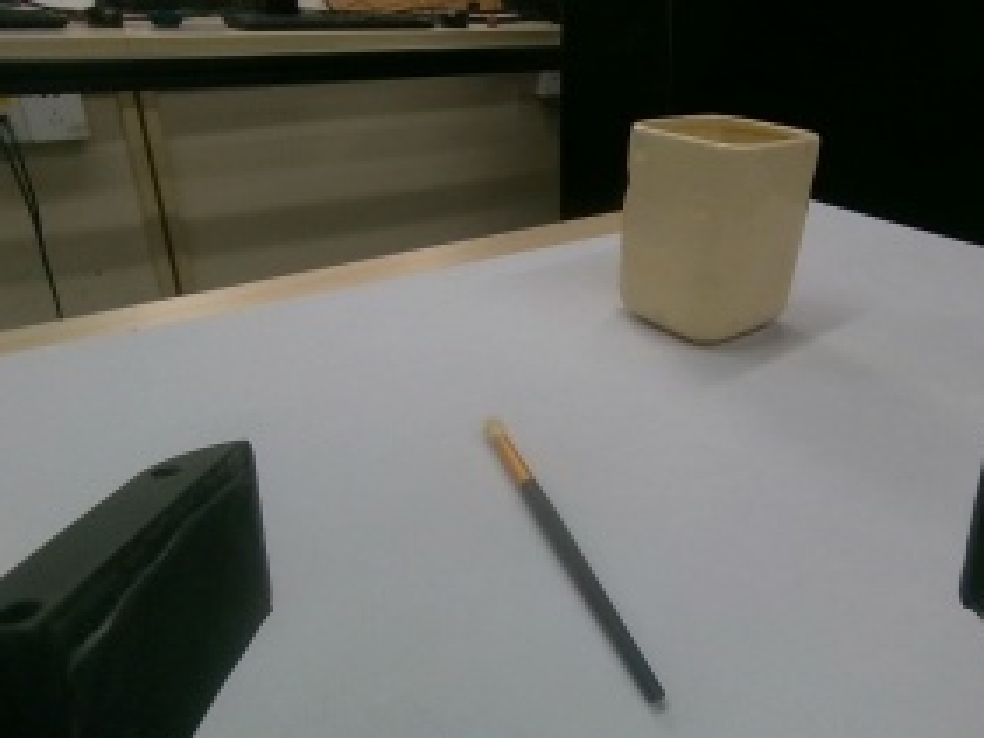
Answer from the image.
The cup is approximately 10 cm in width.
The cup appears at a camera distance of 38 cm.
